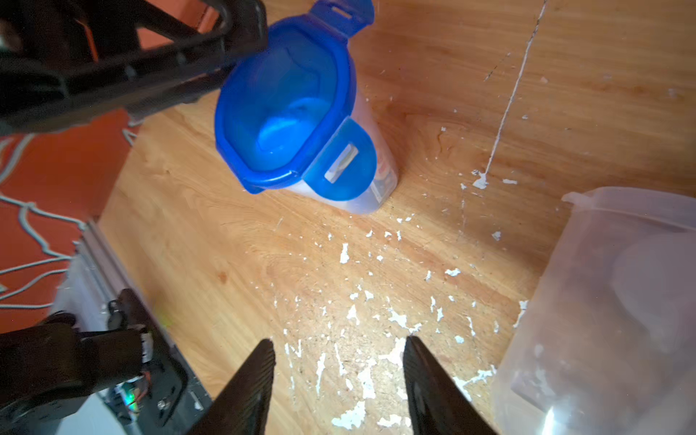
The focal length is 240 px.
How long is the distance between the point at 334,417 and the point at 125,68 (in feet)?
0.916

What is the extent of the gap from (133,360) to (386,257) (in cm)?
35.7

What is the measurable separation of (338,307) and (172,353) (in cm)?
26.4

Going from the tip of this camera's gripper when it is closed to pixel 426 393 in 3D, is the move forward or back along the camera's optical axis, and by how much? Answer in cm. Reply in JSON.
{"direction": "back", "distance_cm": 1.9}

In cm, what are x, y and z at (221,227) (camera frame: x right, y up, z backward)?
(-16.3, -2.0, -33.6)

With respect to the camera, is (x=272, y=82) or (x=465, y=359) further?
(x=465, y=359)

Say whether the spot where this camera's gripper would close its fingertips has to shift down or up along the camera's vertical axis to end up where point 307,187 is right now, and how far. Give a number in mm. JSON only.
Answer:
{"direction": "up", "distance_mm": 61}

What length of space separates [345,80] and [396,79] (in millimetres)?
180

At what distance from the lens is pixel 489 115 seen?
0.710ft

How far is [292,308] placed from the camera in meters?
0.269

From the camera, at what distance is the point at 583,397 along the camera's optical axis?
0.541 feet

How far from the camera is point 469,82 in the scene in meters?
0.228

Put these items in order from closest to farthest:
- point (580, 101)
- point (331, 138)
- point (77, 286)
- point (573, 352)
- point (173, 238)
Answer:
point (331, 138)
point (573, 352)
point (580, 101)
point (173, 238)
point (77, 286)

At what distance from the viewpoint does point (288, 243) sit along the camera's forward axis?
285 mm

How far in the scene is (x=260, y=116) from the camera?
0.127 meters

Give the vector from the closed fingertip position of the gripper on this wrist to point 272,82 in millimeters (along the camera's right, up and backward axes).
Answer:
(-36, 113, -31)

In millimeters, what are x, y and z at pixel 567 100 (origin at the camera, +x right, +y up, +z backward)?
(182, 84, -195)

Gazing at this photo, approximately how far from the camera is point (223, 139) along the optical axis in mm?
133

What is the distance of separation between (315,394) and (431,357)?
211 mm

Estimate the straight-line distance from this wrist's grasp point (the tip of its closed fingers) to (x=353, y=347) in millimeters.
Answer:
156

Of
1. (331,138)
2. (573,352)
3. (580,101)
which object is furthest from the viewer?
(580,101)

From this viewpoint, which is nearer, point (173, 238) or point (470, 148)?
point (470, 148)

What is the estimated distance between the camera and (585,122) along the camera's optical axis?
187 millimetres

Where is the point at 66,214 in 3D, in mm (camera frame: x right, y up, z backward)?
(-520, -4, -463)

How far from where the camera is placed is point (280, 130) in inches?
4.76

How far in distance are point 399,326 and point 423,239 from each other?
0.077 meters

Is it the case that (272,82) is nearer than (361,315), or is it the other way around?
(272,82)
